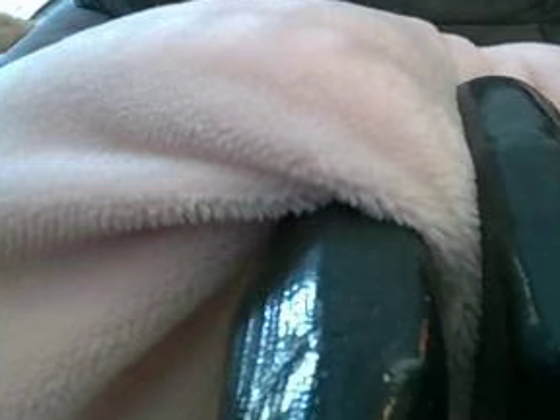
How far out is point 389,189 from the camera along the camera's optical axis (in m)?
0.065

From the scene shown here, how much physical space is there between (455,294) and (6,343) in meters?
0.043

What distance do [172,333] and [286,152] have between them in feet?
0.070

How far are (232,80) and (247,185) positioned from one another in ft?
0.036

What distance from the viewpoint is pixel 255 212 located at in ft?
0.226

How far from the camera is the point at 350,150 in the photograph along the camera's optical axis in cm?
6.7

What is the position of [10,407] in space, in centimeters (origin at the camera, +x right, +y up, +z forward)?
(-2.5, -1.8, 7.7)

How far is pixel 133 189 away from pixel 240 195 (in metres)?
0.010

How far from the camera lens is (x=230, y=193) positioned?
0.069m

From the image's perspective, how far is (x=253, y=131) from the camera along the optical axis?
0.225 ft

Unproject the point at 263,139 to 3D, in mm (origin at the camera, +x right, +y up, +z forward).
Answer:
(-1, 6, 68)

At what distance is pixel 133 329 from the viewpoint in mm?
74

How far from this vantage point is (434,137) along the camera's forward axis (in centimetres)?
7.0

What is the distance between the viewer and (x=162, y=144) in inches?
2.89

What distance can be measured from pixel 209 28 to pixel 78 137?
0.68 inches

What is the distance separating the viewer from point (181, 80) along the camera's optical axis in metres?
0.075

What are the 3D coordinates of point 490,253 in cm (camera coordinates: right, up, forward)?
(1.7, -0.3, 6.3)

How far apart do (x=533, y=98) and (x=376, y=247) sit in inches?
1.47
